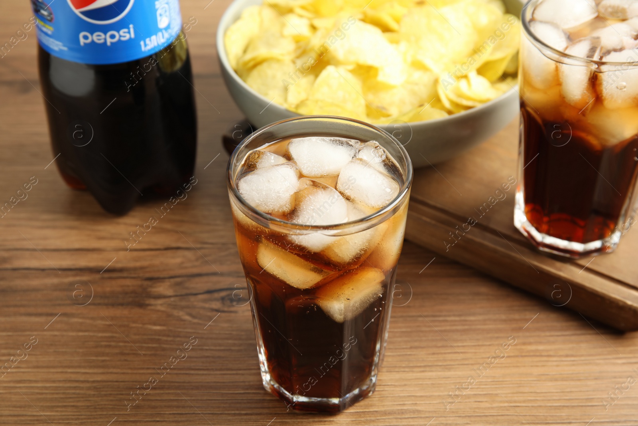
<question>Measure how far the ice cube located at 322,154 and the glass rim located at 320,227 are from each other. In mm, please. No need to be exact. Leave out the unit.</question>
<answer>59</answer>
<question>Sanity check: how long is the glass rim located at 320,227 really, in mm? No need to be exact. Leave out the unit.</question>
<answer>79</answer>
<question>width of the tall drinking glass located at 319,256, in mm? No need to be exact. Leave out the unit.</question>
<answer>72</answer>
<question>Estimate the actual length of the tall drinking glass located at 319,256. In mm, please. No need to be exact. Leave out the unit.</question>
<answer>136</answer>
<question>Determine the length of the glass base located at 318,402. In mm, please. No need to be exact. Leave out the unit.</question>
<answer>54</answer>
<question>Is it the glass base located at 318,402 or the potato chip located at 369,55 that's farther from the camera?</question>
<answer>potato chip</answer>
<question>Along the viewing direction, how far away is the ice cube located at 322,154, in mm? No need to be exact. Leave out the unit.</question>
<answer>433</answer>
